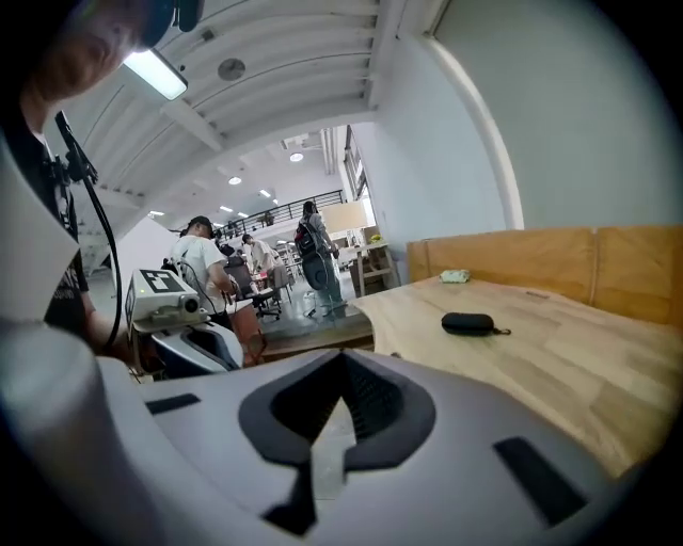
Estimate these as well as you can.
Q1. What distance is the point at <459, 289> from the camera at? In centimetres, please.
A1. 73.4 cm or so.

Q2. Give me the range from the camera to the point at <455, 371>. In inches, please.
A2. 11.6 in from the camera.

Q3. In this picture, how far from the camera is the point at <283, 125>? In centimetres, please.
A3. The camera is 135.0 cm from the point at <283, 125>.

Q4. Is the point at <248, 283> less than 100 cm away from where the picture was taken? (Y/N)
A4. N

